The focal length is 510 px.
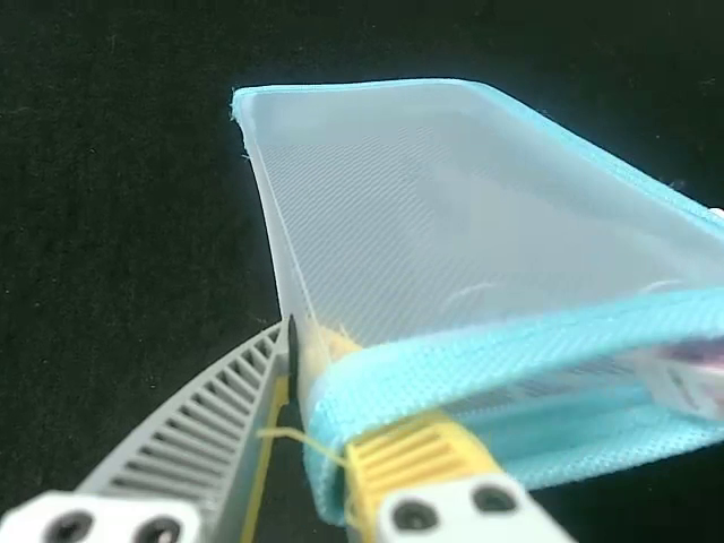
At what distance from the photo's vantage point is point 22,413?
0.214 meters

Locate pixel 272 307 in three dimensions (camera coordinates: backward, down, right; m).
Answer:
(-0.237, 0.019, -0.036)

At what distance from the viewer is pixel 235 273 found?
0.242 metres

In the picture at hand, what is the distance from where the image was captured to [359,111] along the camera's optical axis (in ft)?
0.880

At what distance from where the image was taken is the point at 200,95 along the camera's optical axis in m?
0.277

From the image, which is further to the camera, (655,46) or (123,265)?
(655,46)

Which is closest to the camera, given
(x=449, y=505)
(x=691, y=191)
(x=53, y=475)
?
(x=449, y=505)

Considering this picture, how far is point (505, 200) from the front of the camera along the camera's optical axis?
22.0 cm

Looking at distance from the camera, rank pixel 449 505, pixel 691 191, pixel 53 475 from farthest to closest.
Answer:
1. pixel 691 191
2. pixel 53 475
3. pixel 449 505

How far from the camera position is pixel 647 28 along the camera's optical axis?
325 millimetres

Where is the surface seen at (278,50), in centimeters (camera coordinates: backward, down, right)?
(-29.3, -12.2, -4.0)

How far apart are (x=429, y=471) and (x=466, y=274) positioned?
4.74 inches

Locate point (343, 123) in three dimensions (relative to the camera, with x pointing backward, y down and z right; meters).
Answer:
(-0.261, -0.071, -0.003)

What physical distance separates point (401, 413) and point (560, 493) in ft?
0.532

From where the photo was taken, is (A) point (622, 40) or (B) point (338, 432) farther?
(A) point (622, 40)

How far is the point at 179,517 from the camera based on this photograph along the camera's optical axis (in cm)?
6.8

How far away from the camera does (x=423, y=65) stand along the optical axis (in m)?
0.300

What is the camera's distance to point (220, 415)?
0.100 meters

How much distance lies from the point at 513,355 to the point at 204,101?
23.0 centimetres

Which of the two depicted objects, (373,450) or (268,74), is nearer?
(373,450)

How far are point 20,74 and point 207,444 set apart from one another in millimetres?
268

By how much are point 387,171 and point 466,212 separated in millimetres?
43

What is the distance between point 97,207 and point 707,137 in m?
0.332
